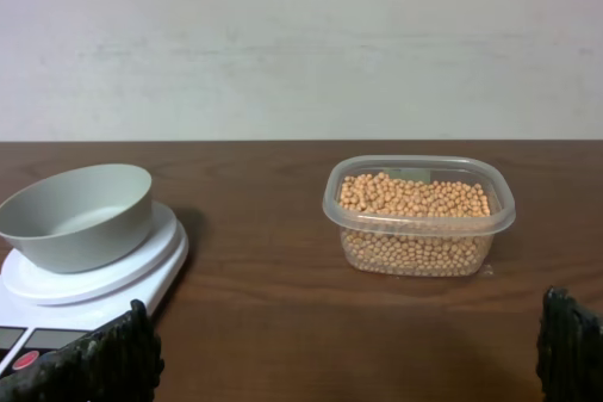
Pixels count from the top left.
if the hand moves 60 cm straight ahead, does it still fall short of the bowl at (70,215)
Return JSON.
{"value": false}

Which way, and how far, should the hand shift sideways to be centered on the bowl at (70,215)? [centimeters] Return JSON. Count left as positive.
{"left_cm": 26.0}

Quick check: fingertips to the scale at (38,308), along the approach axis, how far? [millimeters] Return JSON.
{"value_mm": 167}

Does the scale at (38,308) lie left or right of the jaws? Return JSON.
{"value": "left"}

